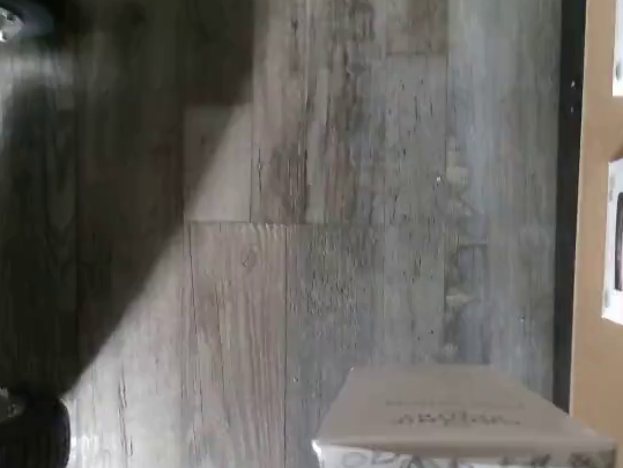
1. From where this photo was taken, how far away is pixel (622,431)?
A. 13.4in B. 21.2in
B
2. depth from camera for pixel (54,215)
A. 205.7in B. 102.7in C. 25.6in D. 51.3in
C
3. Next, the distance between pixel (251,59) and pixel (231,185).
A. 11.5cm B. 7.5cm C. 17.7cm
A
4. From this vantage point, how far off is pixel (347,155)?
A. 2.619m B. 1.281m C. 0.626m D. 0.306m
C
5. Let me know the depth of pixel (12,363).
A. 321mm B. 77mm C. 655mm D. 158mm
C
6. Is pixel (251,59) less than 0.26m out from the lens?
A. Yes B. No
B
